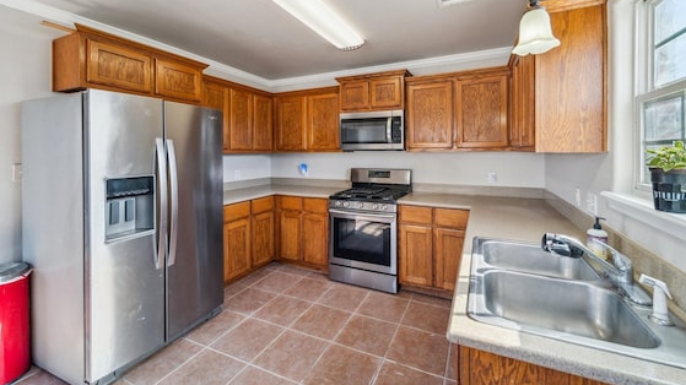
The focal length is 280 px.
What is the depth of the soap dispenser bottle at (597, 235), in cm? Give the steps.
Opposite edges: (598, 215), (598, 256)
Real size ~ 18.4 cm
Size in pixels = 256 - 215 = 41 px
Distance = focal length * real size / size in pixels = 280 * 18.4 / 41 = 125.7 cm
